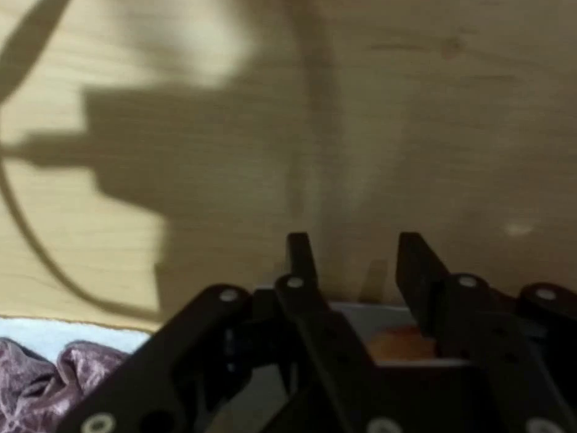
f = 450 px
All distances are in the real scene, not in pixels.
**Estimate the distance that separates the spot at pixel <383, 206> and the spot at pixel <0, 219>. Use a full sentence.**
Measured in 3D, the distance from the spot at pixel <383, 206> to the spot at pixel <0, 219> is 6.4 inches.

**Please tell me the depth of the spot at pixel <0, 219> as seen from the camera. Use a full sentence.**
The distance from the camera to the spot at pixel <0, 219> is 7.6 inches.

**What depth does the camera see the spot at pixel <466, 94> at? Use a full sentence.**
The camera sees the spot at pixel <466, 94> at a depth of 6.4 inches.

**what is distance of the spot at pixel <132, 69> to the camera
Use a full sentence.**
The picture puts the spot at pixel <132, 69> at a depth of 6.2 inches.

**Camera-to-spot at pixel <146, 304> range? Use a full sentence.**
Measured from the camera, the spot at pixel <146, 304> is 8.5 inches away.

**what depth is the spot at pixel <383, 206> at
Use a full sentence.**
From the look of it, the spot at pixel <383, 206> is 7.3 inches from the camera.

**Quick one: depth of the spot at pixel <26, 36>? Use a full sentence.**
From the viewpoint of this photo, the spot at pixel <26, 36> is 6.0 inches away.

